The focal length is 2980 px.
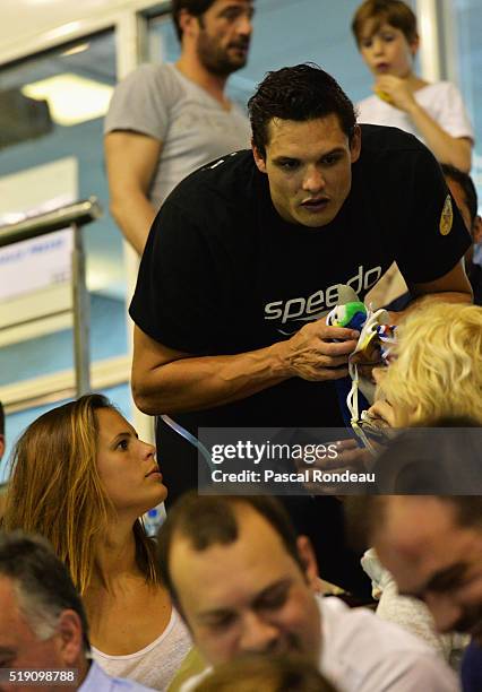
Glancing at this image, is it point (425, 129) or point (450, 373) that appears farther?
point (425, 129)

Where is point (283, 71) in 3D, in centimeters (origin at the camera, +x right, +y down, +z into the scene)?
(7, -47, 509)

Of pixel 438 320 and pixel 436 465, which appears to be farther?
pixel 438 320

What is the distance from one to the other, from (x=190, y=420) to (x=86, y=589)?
1.80 ft

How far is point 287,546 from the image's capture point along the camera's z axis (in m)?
3.51

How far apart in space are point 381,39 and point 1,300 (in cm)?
190

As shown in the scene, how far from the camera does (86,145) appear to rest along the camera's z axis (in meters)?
10.6

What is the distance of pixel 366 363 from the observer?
4691 millimetres

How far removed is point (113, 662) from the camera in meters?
4.87

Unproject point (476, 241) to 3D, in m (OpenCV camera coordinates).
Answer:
(0.53, -0.24, 6.72)

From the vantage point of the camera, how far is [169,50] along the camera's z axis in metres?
10.3

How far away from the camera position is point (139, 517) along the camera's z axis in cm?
533

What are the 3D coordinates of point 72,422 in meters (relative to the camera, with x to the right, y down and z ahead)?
(-0.29, 0.13, 5.20)

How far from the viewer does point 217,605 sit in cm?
337

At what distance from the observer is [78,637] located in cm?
376

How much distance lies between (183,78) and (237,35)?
0.20m

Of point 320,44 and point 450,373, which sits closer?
point 450,373

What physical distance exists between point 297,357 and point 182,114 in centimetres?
246

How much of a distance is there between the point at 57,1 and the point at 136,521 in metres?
6.01

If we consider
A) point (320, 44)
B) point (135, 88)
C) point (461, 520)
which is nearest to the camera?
point (461, 520)

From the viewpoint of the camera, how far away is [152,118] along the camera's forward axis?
7.19 meters

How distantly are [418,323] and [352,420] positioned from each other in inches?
23.1

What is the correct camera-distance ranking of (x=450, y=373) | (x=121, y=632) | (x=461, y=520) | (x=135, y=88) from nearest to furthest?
(x=461, y=520), (x=450, y=373), (x=121, y=632), (x=135, y=88)
